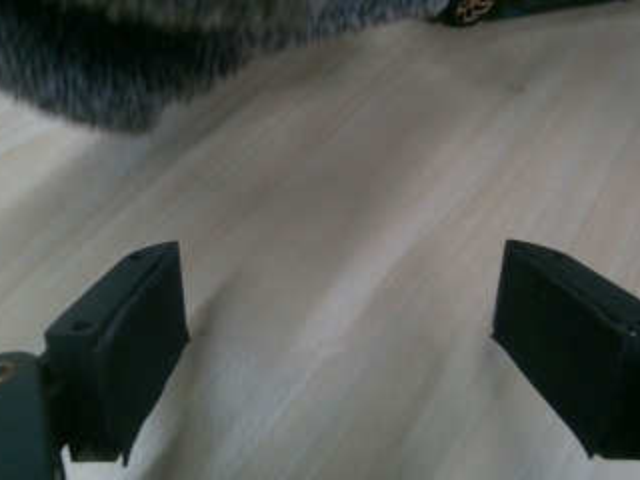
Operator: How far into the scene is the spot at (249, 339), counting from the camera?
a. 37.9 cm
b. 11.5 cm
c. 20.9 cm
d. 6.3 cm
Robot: b
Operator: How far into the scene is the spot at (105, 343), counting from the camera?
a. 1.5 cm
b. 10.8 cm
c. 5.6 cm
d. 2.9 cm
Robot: c
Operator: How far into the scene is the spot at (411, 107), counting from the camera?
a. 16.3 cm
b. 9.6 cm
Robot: a
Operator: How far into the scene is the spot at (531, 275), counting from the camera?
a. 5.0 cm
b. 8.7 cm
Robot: b
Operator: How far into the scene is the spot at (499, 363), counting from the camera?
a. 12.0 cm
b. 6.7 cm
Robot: a
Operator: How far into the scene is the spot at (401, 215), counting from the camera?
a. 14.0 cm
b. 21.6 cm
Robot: a
